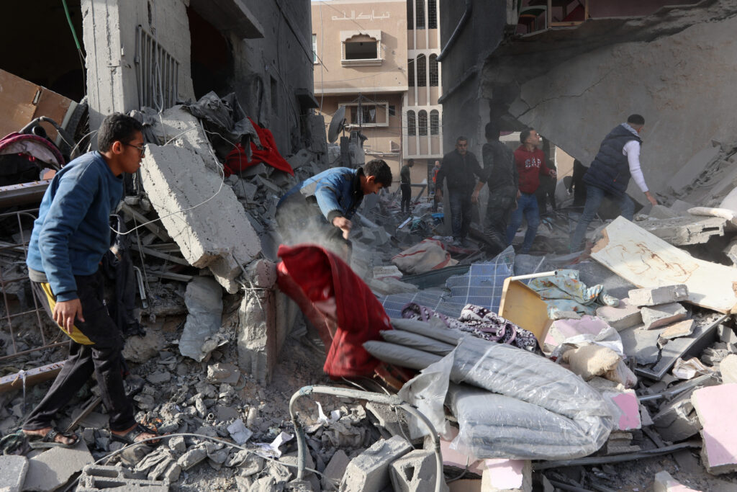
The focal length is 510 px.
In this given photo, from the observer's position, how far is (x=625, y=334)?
4.18 m

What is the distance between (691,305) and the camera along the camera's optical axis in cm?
436

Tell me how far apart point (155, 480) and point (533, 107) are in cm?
889

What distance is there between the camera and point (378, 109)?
2719 cm

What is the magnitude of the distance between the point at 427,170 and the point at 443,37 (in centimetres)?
1367

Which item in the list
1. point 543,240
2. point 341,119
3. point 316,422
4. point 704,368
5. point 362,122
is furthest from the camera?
point 362,122

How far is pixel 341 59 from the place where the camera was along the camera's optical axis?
87.4ft

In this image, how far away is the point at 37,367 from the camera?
2854 mm

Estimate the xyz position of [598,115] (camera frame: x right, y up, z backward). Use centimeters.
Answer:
(408, 231, -902)

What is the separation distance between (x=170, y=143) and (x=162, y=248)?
35.9 inches

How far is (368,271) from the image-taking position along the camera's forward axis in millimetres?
5359

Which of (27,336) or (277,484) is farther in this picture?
(27,336)

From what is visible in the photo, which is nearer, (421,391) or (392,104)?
(421,391)

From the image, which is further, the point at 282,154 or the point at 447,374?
the point at 282,154

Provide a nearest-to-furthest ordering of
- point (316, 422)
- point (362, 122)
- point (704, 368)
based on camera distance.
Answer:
point (316, 422) < point (704, 368) < point (362, 122)

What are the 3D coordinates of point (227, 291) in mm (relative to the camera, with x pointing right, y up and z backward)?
(-873, -281, -3156)

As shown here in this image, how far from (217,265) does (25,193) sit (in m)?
1.27

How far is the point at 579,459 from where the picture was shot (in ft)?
9.39

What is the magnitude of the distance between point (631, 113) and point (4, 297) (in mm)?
9185

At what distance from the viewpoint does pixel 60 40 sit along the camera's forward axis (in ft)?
28.1

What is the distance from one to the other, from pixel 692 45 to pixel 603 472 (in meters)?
7.82

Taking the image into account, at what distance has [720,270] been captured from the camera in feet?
14.8

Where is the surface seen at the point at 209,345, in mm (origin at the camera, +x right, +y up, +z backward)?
(-933, -581, -2977)
